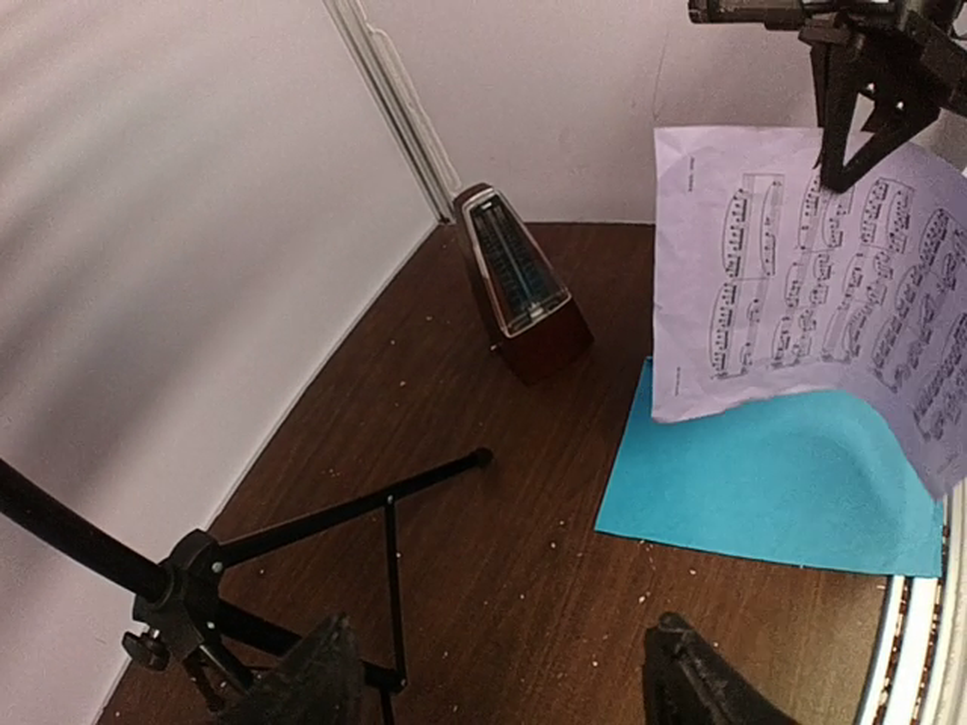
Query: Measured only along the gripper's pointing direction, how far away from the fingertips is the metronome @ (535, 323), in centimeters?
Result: 41.8 centimeters.
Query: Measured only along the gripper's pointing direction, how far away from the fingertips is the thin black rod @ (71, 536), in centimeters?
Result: 4.8 centimeters.
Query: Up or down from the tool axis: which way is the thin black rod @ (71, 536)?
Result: Down.
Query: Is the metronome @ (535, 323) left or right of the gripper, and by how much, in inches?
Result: 1.3 inches to the right.
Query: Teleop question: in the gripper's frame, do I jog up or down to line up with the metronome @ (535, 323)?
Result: Down.
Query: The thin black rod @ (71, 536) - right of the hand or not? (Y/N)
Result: N.
